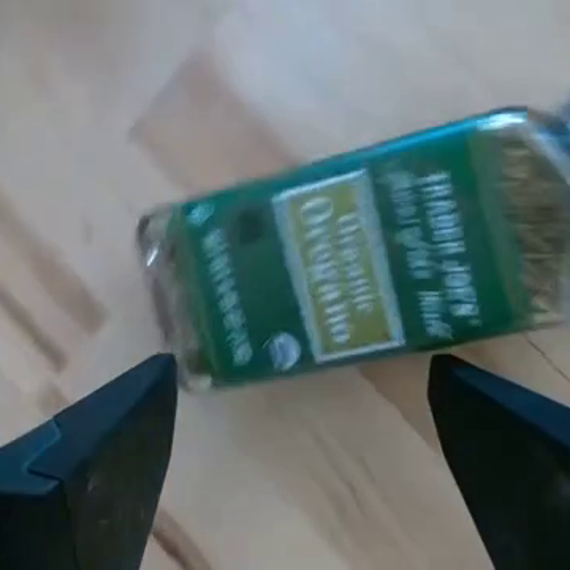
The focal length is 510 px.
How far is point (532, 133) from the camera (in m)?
0.091
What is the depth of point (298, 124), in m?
0.141
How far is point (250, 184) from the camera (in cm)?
10.5
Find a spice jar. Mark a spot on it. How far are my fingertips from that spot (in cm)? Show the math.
Where the fingertips would meet: pixel (307, 373), depth ~ 10.9 cm
Spice jar: pixel (407, 260), depth ~ 9.8 cm
Forward = object depth - fingertip depth = 9.8 - 10.9 = -1.1 cm
Right of the fingertips ~ 1.8 cm
Down from the fingertips ~ -2.3 cm
Straight-line distance = sqrt(forward**2 + right**2 + down**2) = sqrt((-1.1)**2 + 1.8**2 + (-2.3)**2) = 3.1 cm
